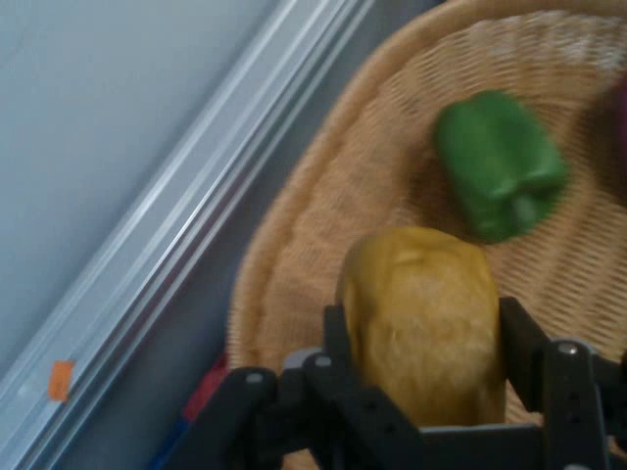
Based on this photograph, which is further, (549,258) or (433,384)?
(549,258)

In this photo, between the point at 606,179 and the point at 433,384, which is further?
the point at 606,179

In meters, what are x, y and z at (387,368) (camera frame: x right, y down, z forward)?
(0.020, 0.036, 0.160)

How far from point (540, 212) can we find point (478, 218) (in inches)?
1.55

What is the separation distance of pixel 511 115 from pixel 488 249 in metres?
0.084

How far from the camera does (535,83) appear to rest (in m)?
0.400

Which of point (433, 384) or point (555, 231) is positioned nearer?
point (433, 384)

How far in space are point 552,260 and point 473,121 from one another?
98 millimetres

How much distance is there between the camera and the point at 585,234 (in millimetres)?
367

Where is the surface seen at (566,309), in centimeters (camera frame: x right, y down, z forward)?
(15.0, 4.5, 35.4)

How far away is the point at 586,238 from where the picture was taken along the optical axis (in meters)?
0.367

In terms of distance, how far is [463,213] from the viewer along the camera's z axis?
38.6 cm

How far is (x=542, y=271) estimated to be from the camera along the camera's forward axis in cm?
36.5

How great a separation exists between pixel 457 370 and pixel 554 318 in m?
0.221

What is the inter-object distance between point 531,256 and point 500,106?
3.71 inches

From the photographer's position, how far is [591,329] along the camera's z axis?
0.347 m

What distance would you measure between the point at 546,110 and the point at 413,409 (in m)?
0.303

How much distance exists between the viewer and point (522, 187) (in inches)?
13.38

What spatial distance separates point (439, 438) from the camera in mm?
110

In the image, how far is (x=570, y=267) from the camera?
36.2cm

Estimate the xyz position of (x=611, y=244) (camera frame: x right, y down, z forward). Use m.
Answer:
(0.180, 0.006, 0.362)
